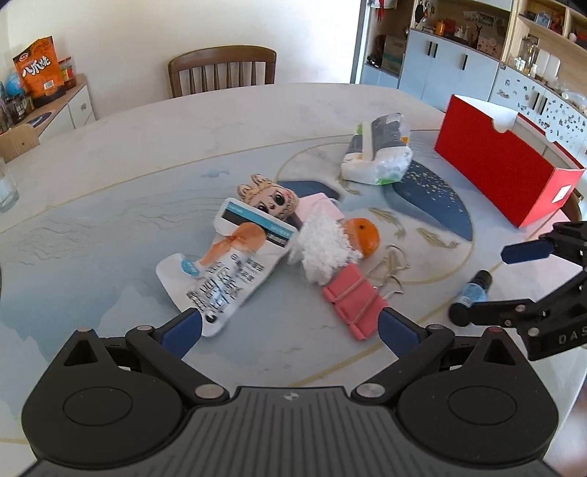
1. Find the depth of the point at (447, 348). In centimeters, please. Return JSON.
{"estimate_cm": 7.8}
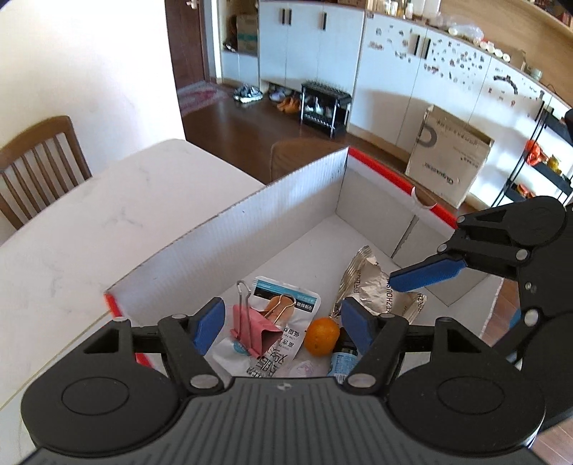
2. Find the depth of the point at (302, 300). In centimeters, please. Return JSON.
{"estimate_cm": 26.7}
